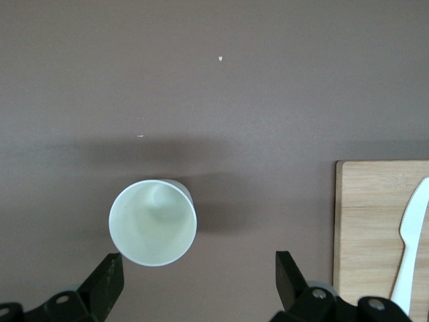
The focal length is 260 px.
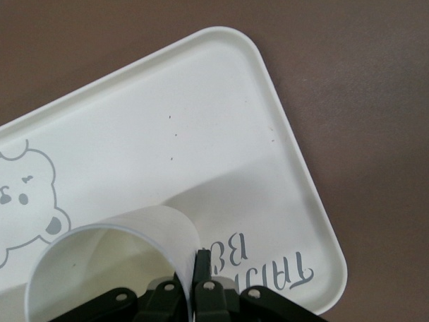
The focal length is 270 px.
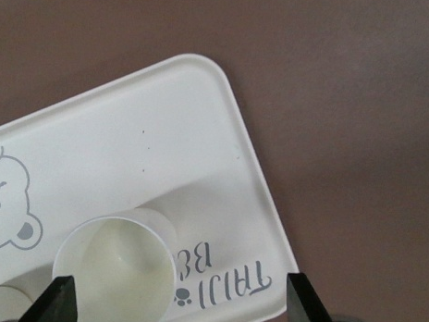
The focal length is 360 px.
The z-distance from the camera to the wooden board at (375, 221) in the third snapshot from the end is 292 mm.
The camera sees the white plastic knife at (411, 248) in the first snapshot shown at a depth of 292 mm.
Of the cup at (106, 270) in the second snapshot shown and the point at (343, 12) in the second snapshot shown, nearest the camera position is the cup at (106, 270) in the second snapshot shown.
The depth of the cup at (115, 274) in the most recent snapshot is 283 mm.
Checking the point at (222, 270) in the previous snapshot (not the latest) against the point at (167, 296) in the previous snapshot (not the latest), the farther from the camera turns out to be the point at (222, 270) in the previous snapshot (not the latest).
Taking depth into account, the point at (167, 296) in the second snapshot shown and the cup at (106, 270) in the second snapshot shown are 75 mm apart.
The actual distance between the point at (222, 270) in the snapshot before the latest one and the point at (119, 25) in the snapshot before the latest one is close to 209 mm.
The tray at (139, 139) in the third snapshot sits 293 mm from the camera.
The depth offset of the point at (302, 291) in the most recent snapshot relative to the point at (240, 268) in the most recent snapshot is -162 mm.
